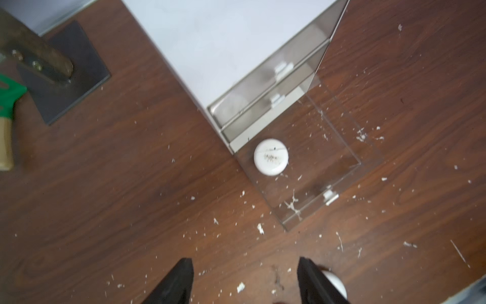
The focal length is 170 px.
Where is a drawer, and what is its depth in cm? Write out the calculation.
Location: (281, 63)
Edge pixels: (214, 119), (341, 14)
Size in the image = √((341 − 214)² + (119 − 14)²) = 165 px
Actual size ≈ 14.7 cm
Distance = focal length × actual size ÷ size in the image = 170 × 14.7 ÷ 165 = 15.1 cm
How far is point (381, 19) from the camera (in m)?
0.290
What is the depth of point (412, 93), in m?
0.269
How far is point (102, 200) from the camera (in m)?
0.280
